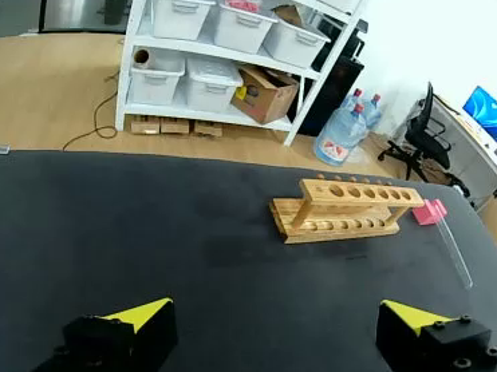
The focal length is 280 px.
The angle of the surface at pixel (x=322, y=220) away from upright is 85 deg.
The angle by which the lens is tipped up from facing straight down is 49 deg.
